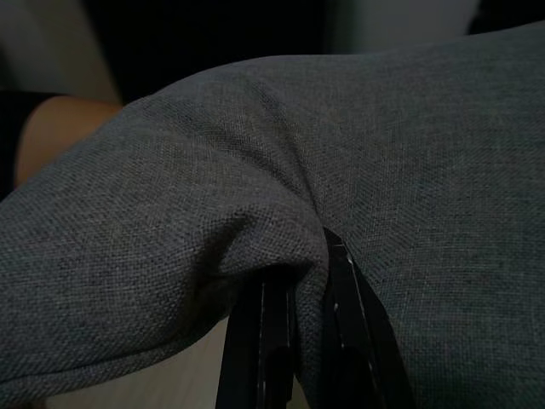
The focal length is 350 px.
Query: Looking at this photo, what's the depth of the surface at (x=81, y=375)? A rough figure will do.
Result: Depth: 7 cm.
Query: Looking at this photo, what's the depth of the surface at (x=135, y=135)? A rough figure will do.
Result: Depth: 10 cm.
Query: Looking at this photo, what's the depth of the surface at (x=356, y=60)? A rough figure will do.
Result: Depth: 15 cm.
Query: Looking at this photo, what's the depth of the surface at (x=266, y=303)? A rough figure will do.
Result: Depth: 7 cm.
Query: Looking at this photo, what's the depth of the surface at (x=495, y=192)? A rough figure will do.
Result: Depth: 10 cm.
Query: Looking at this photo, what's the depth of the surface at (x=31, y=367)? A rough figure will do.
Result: Depth: 6 cm.
